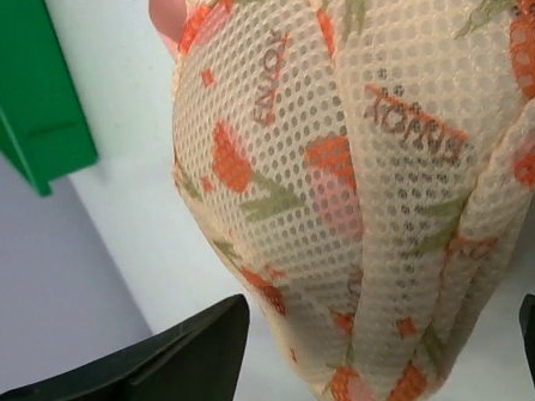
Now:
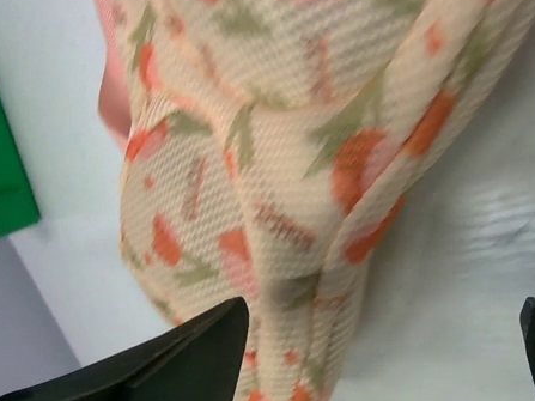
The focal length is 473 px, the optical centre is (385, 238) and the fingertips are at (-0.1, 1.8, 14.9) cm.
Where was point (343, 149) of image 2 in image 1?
out of view
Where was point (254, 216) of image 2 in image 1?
[367, 107]
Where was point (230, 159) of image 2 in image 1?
[328, 24]
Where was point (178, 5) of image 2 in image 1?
out of view
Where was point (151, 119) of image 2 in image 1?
out of view
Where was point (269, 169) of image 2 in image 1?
[395, 28]
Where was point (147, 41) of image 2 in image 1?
out of view
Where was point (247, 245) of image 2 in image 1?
[349, 159]
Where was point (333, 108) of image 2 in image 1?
out of view
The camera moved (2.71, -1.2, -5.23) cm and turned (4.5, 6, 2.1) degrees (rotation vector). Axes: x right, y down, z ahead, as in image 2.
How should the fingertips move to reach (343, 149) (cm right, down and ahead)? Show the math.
Same point in image 1: out of view, so can't triangulate
Depth by eye: about 13.2 cm
Right of the camera = (x - centre x) * depth / focal length = (343 - 385) * 13.2 / 473 = -1.2 cm
Down from the camera = (y - centre y) * depth / focal length = (149 - 238) * 13.2 / 473 = -2.5 cm
Offset = (right, down, depth) - fingertips = (-1.2, -2.5, 13.2) - (-0.1, 1.8, 14.9) = (-1.1, -4.3, -1.7) cm
Between the fingers? no
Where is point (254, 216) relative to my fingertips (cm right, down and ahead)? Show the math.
Same point in image 1: (367, 107)
Lens distortion: small
Corrected for the turn = (367, 107) rotated by (-4.5, -6, -2.1) degrees = (314, 147)
Parallax in y = 147 - 216 = -69 px
Pixels from centre = 147 - 238 = -91 px
Depth = (focal length * move down - pixels from centre * move ahead) / parallax = (473 * (-1.2) - (-91) * (-5.23)) / (-69) = (-567.6 - 475.93) / (-69) = -1043.53 / (-69) = 15.1 cm
Right of the camera = (x - centre x) * depth / focal length = (254 - 385) * 15.1 / 473 = -4.2 cm
Down from the camera = (y - centre y) * depth / focal length = (216 - 238) * 15.1 / 473 = -0.7 cm
Offset = (right, down, depth) - fingertips = (-4.2, -0.7, 15.1) - (-0.1, 1.8, 14.9) = (-4.1, -2.5, 0.2) cm
Between the fingers? no
